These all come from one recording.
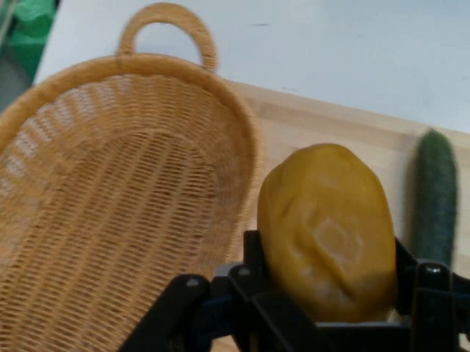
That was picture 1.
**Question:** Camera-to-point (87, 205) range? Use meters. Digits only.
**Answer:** 0.449

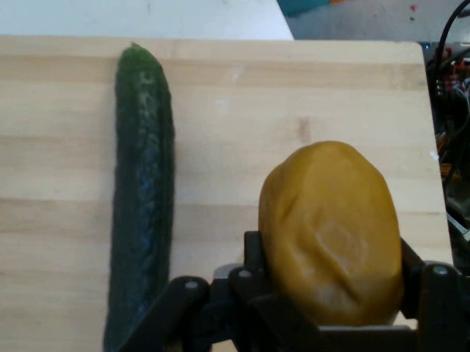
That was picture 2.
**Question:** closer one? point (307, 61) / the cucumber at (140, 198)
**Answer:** cucumber at (140, 198)

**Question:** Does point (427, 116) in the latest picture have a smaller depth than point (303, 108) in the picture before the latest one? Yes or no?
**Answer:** yes

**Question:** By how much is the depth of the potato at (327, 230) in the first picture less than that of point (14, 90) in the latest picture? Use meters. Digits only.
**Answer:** 0.203

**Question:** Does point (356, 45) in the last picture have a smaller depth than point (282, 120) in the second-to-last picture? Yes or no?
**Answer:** yes

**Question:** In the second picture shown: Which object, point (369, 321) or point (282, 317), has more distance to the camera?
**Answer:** point (369, 321)

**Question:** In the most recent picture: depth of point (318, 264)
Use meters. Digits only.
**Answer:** 0.145

